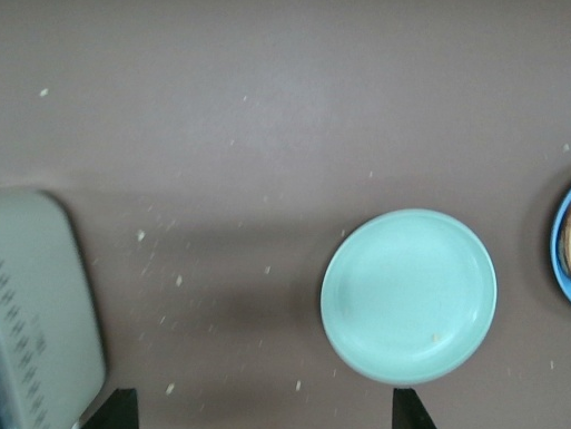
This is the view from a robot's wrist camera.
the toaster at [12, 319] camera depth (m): 0.34
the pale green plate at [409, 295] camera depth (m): 0.49
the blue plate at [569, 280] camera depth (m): 0.49
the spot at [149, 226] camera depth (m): 0.48
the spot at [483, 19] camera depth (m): 0.46
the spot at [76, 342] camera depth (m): 0.42
